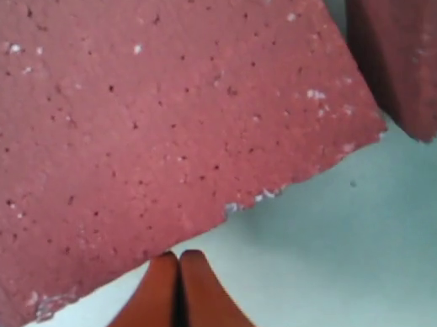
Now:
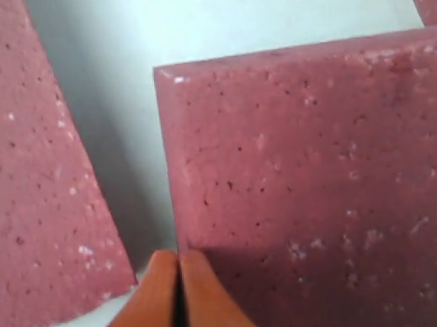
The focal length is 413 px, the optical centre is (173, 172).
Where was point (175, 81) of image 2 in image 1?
out of view
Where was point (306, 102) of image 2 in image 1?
out of view
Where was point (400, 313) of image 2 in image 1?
out of view
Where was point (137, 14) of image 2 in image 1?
out of view
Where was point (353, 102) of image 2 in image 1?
out of view
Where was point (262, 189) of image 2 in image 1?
out of view
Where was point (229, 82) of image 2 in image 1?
out of view
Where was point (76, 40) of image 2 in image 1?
out of view
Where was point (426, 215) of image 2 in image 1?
out of view
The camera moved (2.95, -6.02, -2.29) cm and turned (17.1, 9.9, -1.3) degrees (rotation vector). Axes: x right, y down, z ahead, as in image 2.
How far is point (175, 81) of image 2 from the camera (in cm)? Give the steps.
Match in image 1: out of view, so can't triangulate
Depth by eye ≈ 10.8 cm
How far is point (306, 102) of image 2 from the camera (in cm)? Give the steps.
Match in image 1: out of view, so can't triangulate
Depth by eye ≈ 11.2 cm
